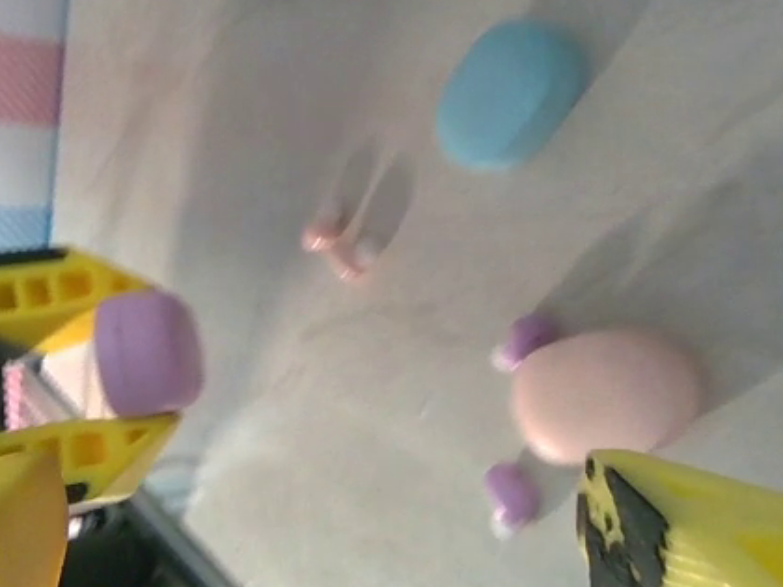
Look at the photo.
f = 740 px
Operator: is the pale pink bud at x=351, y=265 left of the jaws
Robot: no
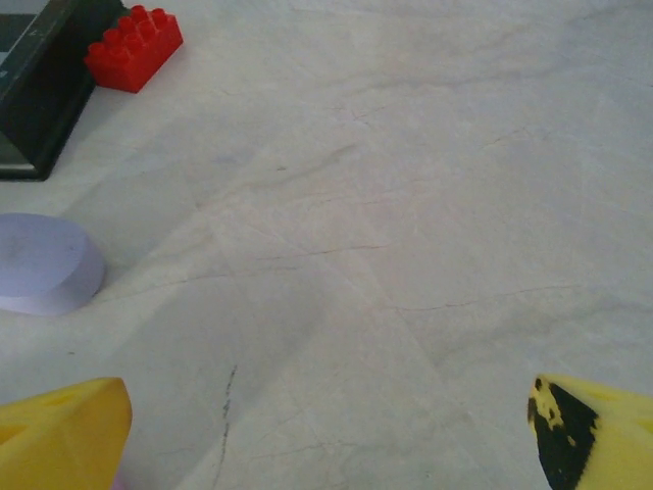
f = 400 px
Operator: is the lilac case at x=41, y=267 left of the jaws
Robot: yes
